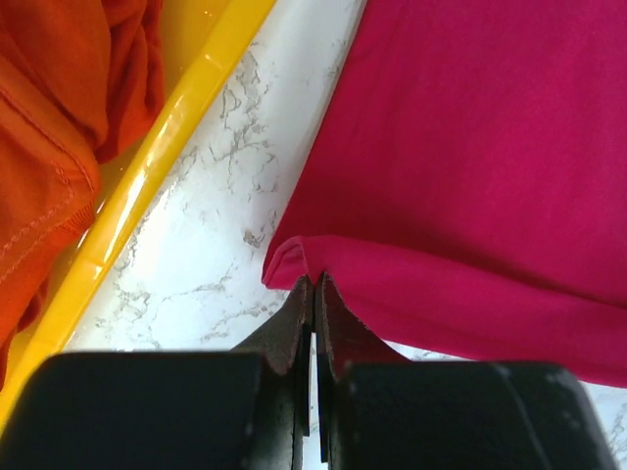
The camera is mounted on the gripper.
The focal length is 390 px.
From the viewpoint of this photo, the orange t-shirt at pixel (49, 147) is 11 cm away.
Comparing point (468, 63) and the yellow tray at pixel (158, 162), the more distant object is point (468, 63).
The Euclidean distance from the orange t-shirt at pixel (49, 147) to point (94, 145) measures 2 cm.
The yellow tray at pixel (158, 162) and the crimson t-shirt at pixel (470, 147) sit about 16 cm from each other.
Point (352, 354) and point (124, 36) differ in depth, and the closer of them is point (352, 354).
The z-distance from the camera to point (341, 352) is 8 cm.
